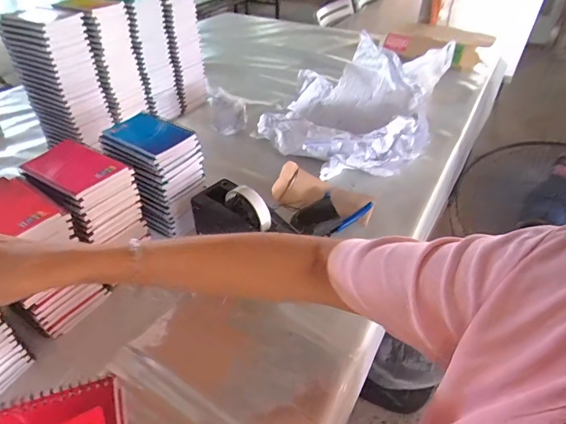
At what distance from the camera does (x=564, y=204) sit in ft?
2.737

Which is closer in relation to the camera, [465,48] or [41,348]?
[41,348]

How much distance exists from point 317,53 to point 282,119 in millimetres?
569

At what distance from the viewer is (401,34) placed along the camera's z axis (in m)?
1.200

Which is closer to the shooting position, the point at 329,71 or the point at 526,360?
the point at 526,360

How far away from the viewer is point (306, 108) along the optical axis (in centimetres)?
80.7

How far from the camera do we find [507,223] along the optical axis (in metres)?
1.024

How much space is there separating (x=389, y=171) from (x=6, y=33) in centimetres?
73.0

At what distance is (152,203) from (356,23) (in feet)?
6.004

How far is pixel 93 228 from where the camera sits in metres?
0.528

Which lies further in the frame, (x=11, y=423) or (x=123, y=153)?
(x=123, y=153)

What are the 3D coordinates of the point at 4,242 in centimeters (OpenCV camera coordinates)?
(-22.4, 2.5, 31.9)

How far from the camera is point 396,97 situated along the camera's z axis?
0.807 meters

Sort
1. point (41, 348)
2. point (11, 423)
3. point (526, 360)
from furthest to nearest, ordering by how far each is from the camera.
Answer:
point (41, 348), point (11, 423), point (526, 360)

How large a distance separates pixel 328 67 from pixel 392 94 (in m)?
0.355

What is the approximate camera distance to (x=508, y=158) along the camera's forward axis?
86.7 centimetres

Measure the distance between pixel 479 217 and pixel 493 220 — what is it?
0.043 m

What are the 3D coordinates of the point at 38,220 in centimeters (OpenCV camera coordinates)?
(-28.1, 1.0, 45.5)

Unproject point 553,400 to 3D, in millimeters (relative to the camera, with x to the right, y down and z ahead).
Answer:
(150, 104, 220)

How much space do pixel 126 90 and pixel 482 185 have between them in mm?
825

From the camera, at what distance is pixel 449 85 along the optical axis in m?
1.098

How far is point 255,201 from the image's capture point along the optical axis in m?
0.562

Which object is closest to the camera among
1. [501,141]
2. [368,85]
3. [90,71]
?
[90,71]
